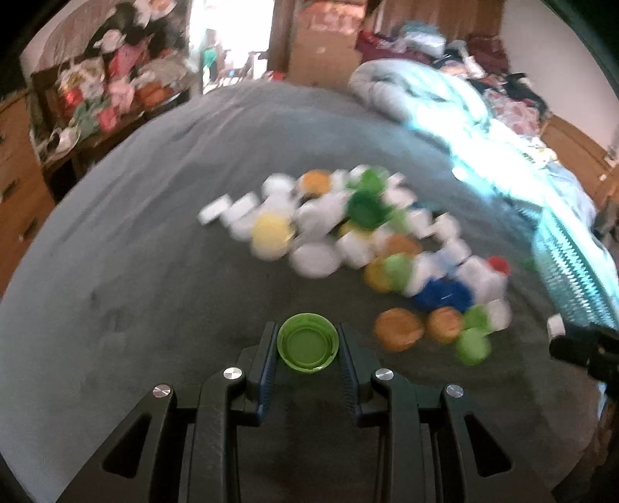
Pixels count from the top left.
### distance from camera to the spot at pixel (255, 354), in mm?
Roughly 94 millimeters.

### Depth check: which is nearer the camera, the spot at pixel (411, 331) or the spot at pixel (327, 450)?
The spot at pixel (327, 450).

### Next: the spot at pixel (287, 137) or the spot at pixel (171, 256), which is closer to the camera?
The spot at pixel (171, 256).

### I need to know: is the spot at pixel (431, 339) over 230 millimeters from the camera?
No.

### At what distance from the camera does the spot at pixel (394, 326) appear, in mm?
Roughly 154 millimeters.

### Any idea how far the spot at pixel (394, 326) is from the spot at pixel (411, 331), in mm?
Roughly 13 millimeters.

